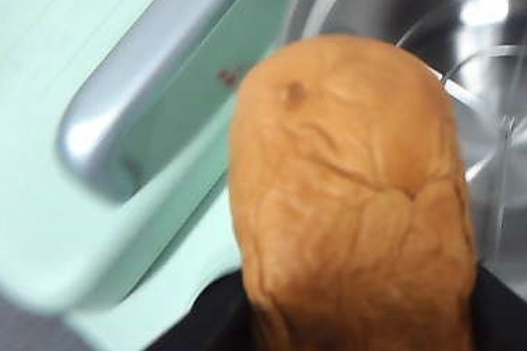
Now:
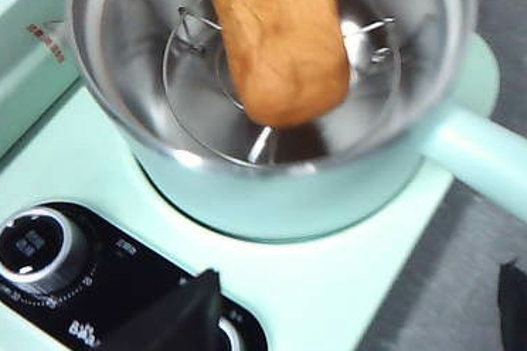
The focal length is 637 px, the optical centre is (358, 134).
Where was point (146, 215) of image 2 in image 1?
hidden
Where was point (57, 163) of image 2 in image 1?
hidden
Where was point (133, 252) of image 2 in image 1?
hidden
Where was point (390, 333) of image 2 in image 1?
out of view
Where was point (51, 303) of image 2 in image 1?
out of view
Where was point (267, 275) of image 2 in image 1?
out of view
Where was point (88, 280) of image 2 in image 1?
out of view
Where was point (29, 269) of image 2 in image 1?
out of view
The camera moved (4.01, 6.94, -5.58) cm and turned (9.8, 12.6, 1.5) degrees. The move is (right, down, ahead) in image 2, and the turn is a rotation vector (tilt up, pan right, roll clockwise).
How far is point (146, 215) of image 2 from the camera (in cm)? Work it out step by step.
In image 1: hidden, so can't triangulate
Estimated depth: about 29.4 cm
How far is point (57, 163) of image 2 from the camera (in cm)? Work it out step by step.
In image 1: hidden, so can't triangulate
Estimated depth: about 30.1 cm
